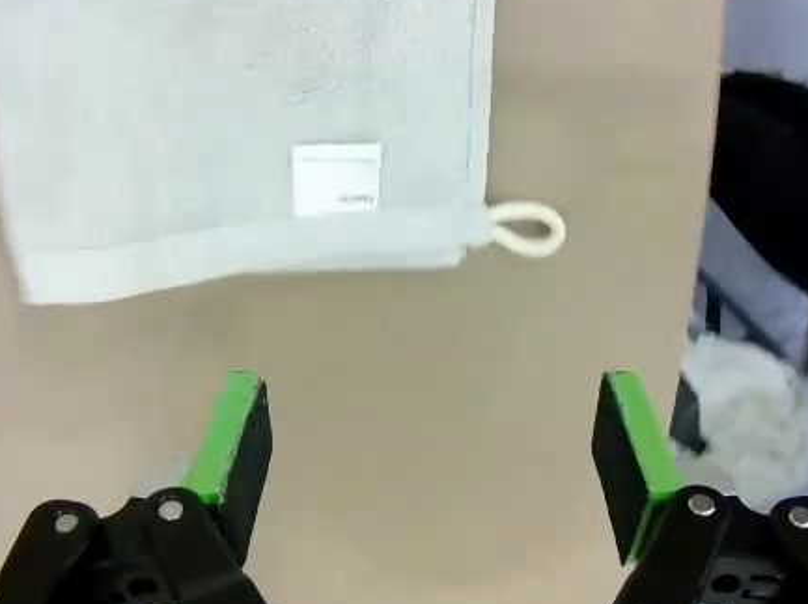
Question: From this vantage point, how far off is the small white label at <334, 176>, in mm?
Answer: ~245 mm

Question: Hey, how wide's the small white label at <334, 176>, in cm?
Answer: ~3.2 cm

